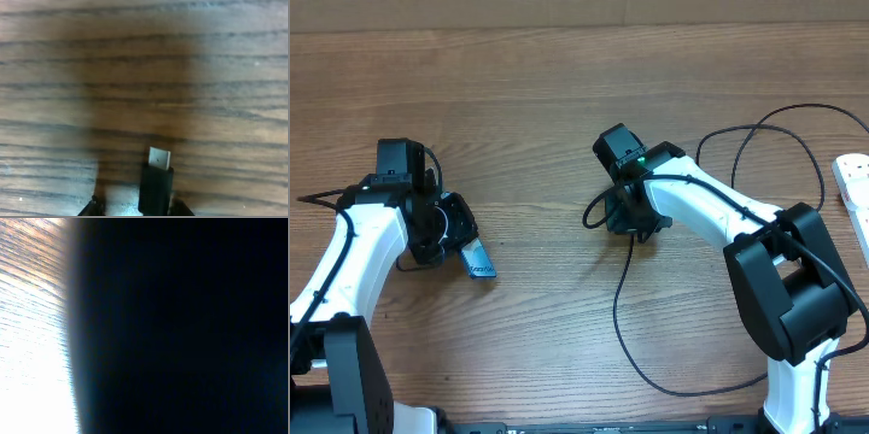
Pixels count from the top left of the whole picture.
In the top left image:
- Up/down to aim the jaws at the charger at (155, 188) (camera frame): Up
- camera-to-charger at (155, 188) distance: 89 millimetres
